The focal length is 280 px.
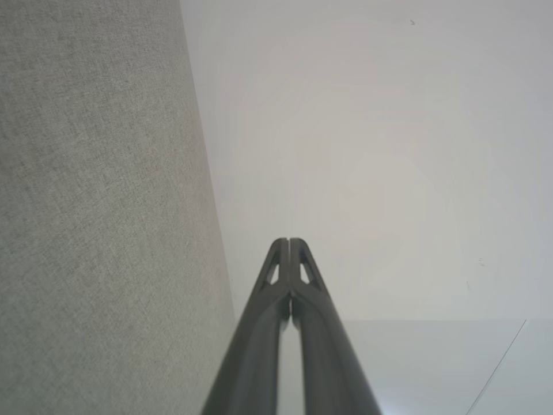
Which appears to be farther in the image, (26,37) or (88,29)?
(88,29)

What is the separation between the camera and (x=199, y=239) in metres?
0.325

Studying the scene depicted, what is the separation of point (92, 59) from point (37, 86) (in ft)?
0.155

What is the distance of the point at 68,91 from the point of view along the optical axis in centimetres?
16.0

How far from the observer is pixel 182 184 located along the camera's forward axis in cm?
28.9

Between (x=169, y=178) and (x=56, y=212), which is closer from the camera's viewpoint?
(x=56, y=212)

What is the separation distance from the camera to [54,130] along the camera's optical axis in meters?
0.152

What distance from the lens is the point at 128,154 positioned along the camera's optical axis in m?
0.209

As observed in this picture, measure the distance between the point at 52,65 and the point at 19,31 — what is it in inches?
0.79

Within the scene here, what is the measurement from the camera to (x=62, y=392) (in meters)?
0.160

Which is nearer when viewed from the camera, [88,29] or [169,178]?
[88,29]

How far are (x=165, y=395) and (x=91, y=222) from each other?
177 mm

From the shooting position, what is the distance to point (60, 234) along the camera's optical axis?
0.516 feet

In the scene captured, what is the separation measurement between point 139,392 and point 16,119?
203mm

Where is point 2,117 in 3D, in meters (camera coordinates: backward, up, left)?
(-0.127, 0.040, 0.123)

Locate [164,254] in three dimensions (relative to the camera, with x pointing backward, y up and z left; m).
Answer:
(-0.252, -0.040, 0.096)

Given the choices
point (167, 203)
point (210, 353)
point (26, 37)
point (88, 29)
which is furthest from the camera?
point (210, 353)

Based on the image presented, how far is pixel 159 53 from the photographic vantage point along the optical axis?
0.833ft

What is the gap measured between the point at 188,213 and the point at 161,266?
66 mm

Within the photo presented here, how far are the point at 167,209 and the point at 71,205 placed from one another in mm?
97

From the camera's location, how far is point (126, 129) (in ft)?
0.678

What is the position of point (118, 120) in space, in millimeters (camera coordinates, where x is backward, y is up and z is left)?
(-199, 60, 109)

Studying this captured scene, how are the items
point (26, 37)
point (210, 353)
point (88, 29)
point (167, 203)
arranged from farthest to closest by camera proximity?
1. point (210, 353)
2. point (167, 203)
3. point (88, 29)
4. point (26, 37)
